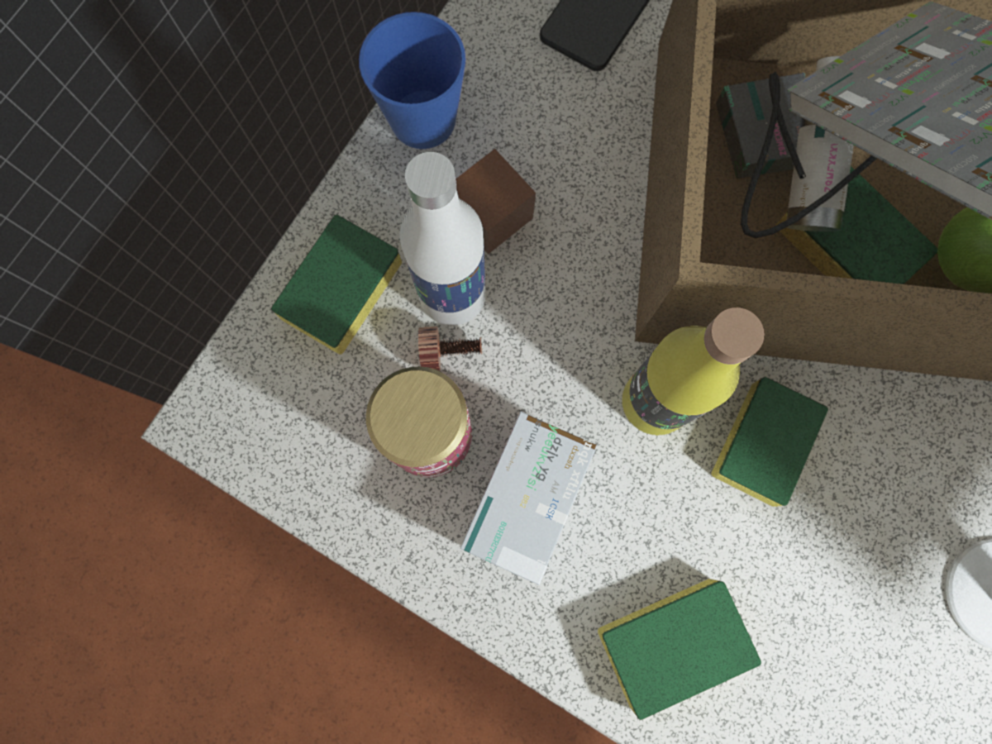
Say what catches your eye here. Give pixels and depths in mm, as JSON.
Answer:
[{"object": "bolt", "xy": [441, 349], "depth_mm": 648}, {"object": "sponge", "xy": [865, 240], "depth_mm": 653}]

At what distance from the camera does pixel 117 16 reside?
692 millimetres

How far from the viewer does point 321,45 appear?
1.02 metres

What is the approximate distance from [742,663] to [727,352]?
0.28 m

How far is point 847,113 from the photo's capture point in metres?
0.55

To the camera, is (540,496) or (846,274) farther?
(846,274)

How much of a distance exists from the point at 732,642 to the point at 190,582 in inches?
49.62

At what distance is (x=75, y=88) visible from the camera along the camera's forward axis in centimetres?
69.2

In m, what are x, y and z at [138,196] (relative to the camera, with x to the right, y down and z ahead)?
(-0.398, -0.196, 0.848)

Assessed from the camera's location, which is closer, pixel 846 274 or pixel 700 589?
pixel 700 589

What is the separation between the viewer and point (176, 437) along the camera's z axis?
0.66 m

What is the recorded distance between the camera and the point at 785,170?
2.313ft

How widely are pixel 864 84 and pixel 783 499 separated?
323 mm

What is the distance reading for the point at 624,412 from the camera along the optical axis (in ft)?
2.16

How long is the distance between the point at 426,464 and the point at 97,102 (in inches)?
19.43

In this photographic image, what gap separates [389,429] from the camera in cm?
54.8

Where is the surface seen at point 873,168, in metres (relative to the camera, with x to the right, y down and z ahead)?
(0.349, -0.189, 0.705)

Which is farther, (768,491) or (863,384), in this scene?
(863,384)
